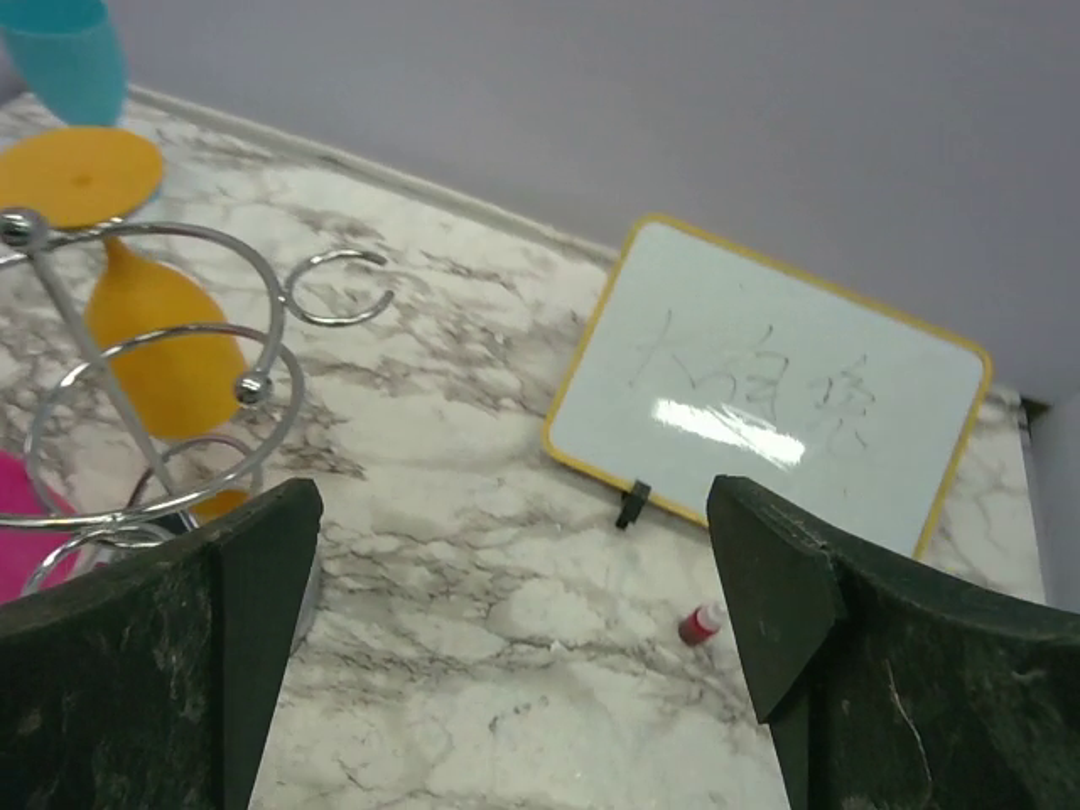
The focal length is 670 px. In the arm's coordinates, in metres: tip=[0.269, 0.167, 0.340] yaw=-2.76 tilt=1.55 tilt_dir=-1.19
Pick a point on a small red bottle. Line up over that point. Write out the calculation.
Small red bottle: pixel (701, 623)
Where the gripper would land: (447, 769)
Gap right in the picture ≈ 0.163 m
Gap up in the picture ≈ 0.084 m
Picture right, in the arm's axes = (cos(yaw), sin(yaw)) = (cos(-2.76), sin(-2.76)) = (-0.928, -0.372)
Picture up, in the arm's axes = (-sin(yaw), cos(yaw)) = (0.372, -0.928)
Move = gap right × picture right + gap up × picture up = 0.163 × (-0.928, -0.372) + 0.084 × (0.372, -0.928) = (-0.120, -0.139) m
Goal = tip + move = (0.269, 0.167) + (-0.120, -0.139) = (0.149, 0.028) m
Distance to move = √((-0.120)² + (-0.139)²) = 0.184 m
Lined up before the move (within 0.02 m)? 0.184 ≥ 0.02, so no
